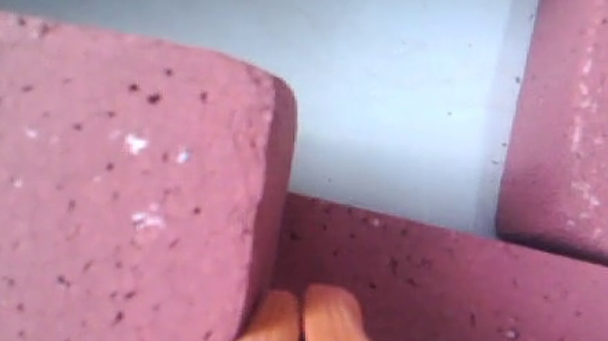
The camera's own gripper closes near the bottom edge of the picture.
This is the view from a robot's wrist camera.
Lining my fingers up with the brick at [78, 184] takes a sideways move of 0.03 m left.
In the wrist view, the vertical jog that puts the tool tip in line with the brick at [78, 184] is 0.03 m up.
